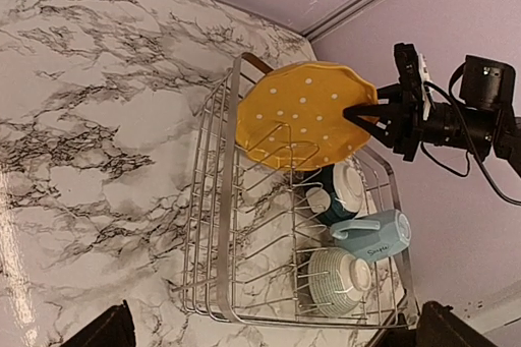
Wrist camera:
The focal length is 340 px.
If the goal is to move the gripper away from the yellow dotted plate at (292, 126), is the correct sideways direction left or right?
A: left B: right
A
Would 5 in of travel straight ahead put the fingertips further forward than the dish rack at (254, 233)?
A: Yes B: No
B
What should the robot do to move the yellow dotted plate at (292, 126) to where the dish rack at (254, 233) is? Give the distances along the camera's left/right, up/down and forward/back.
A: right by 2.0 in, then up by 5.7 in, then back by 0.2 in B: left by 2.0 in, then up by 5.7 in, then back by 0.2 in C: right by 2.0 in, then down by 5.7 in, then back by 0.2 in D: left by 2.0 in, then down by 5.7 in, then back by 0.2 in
D
